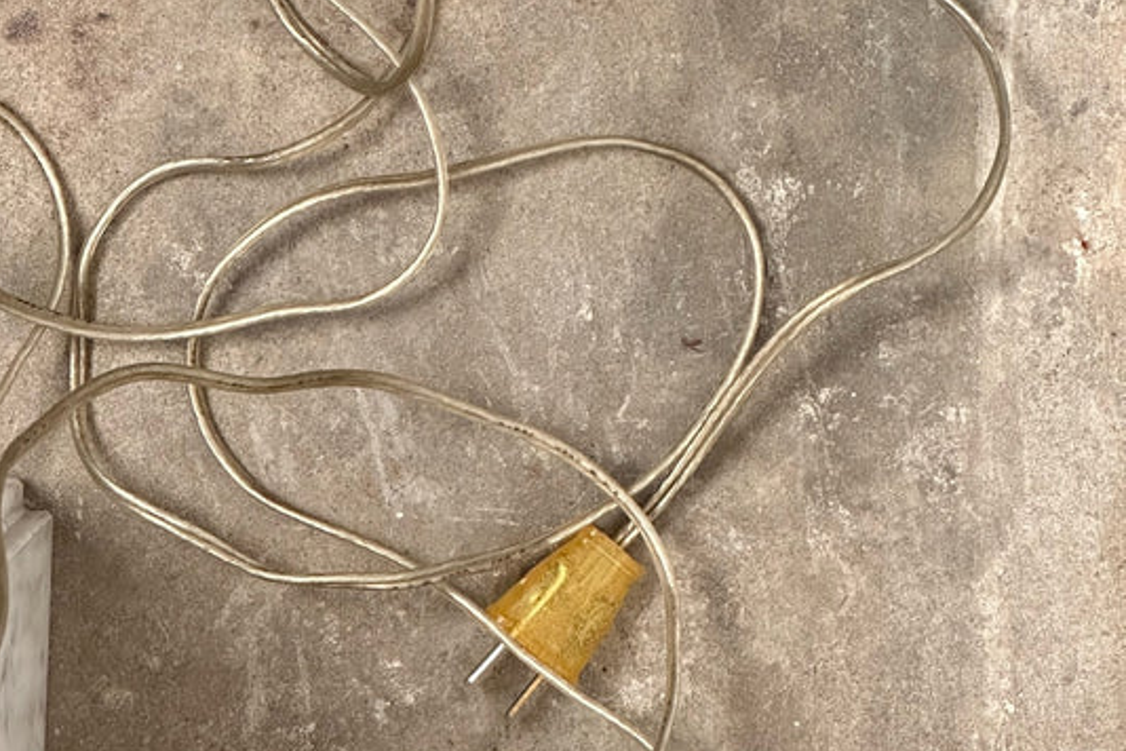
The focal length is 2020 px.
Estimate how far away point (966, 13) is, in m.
0.528
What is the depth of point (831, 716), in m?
0.534
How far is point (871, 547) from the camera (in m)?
0.535
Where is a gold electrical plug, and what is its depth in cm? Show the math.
Position in the image: (568, 602)
Edge pixels: (513, 709), (614, 543)
Size in the image = √((614 − 513)² + (709 − 543)²) = 194 px
True size ≈ 4.9 cm
Depth = focal length × true size / size in the image = 2020 × 4.9 / 194 = 51.0 cm
